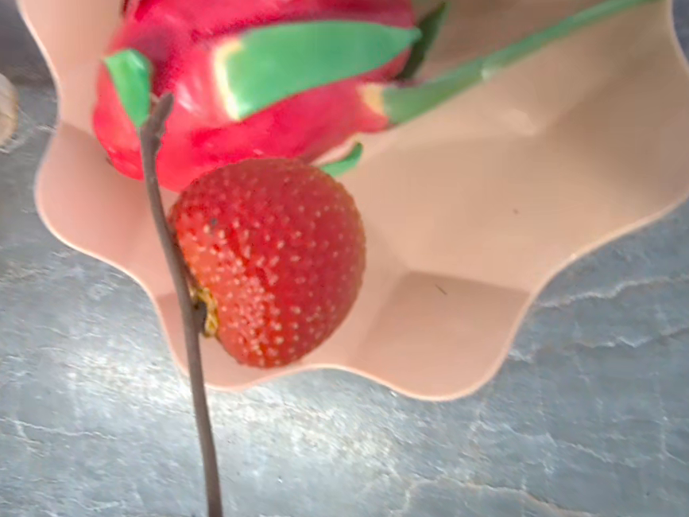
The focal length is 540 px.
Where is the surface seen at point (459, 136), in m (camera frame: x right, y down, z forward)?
(0.047, -0.051, 0.257)

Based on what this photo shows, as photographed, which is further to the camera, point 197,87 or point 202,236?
point 197,87

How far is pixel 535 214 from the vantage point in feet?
0.738

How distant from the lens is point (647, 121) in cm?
20.5

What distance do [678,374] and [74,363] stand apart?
0.297 metres

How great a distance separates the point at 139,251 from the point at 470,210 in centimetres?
14.7

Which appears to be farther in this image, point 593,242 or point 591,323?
point 591,323

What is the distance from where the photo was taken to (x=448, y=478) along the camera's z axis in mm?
283

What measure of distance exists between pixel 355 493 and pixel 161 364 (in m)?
0.121

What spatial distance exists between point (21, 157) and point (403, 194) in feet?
0.710

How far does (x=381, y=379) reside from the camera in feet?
0.716

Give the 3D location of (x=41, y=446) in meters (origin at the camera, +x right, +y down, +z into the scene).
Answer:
(-0.188, 0.111, 0.301)

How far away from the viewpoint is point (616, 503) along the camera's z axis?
0.279 metres

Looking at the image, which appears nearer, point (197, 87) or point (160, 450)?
point (197, 87)

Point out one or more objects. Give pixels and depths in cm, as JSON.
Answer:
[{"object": "plate", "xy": [513, 258], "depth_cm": 22.5}]

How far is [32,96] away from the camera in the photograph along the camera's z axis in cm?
27.6

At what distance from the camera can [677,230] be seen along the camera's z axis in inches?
10.35

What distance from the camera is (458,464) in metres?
0.282
